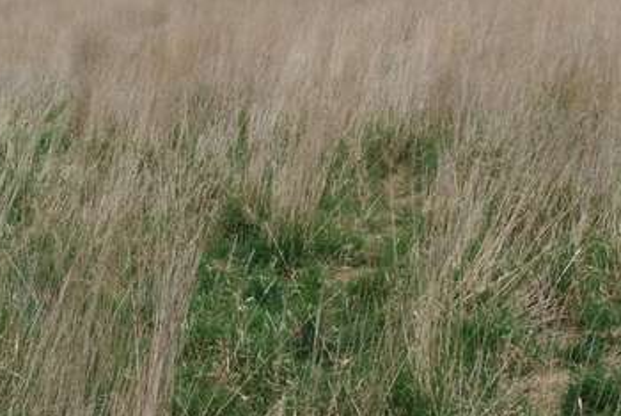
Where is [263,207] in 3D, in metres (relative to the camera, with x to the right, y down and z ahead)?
(-0.21, 0.00, 5.13)

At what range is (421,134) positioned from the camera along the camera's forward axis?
650 cm

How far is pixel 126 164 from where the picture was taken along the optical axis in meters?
5.01

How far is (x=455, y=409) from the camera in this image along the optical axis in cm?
336

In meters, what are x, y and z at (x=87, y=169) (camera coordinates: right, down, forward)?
(-1.03, -0.17, 5.31)

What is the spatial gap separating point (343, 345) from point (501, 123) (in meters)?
2.39

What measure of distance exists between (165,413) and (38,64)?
17.9 ft

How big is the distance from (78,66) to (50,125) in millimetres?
1991

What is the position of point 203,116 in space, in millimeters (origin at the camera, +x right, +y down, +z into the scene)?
(-605, -515, 6534)

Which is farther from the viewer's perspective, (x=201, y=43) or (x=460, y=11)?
(x=460, y=11)

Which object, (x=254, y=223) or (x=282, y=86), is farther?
(x=282, y=86)

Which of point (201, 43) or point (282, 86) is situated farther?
point (201, 43)

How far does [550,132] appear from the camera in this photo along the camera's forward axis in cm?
583

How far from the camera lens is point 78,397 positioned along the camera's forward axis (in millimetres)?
2862

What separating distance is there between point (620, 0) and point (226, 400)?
825cm

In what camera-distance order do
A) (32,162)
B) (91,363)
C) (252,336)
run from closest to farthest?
1. (91,363)
2. (252,336)
3. (32,162)

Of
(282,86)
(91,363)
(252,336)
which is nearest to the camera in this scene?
(91,363)

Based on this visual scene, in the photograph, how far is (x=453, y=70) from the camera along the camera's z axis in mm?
7551

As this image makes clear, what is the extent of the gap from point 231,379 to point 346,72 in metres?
4.00

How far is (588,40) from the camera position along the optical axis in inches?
327

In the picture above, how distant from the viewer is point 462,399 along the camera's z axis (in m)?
3.35

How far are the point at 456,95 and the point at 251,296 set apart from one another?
9.66ft

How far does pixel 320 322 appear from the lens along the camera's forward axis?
401 centimetres
